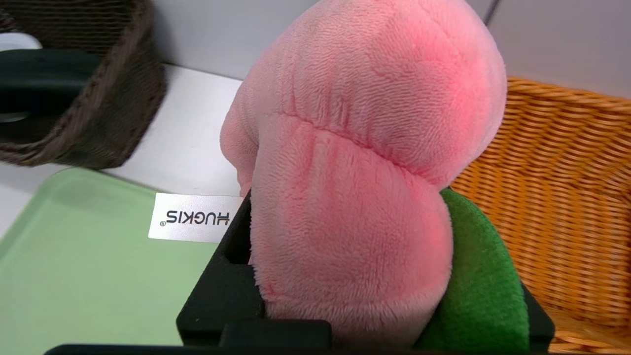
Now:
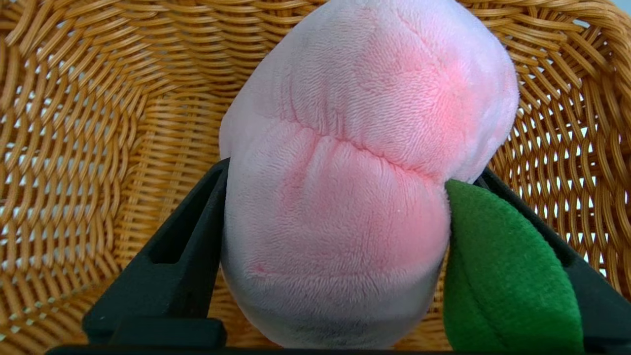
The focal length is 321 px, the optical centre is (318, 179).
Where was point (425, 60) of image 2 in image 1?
moved
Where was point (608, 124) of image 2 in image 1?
out of view
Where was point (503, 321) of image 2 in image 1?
on the gripper
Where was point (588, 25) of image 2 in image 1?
out of view
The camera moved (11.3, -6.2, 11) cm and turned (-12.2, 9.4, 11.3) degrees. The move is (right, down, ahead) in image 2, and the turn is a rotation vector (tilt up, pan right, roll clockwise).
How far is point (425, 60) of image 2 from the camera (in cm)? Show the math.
Match in image 1: it moved, so can't triangulate
Estimated depth ~ 7.2 cm
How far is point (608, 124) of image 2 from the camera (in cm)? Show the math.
Match in image 1: out of view, so can't triangulate
Estimated depth ~ 14.4 cm
